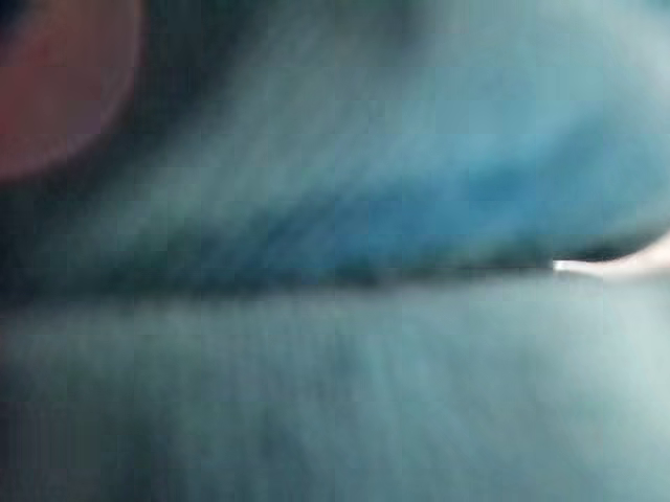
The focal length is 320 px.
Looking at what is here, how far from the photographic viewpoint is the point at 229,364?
0.08 metres

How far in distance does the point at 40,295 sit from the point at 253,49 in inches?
3.25

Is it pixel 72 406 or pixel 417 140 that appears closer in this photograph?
pixel 72 406

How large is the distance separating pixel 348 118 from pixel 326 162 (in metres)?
0.02

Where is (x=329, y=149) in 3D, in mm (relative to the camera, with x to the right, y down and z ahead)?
(-3, -25, 72)

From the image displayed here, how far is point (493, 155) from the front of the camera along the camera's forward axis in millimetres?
65

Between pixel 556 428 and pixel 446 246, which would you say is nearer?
pixel 556 428

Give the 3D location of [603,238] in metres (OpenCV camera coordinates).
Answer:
(0.058, -0.005, 0.071)

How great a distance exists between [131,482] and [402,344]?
0.05 meters

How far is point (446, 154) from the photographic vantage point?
0.06 meters

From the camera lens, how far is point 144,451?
0.04 m

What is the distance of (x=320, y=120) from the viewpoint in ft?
0.21

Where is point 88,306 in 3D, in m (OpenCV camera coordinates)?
(-0.065, 0.012, 0.081)

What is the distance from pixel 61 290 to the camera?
0.279ft

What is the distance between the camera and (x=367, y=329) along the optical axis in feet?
0.25

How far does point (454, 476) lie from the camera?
0.145 feet

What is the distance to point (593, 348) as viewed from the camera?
0.06m

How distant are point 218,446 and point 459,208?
64mm

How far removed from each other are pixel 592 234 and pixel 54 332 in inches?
4.53

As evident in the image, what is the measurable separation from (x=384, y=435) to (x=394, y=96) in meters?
0.06
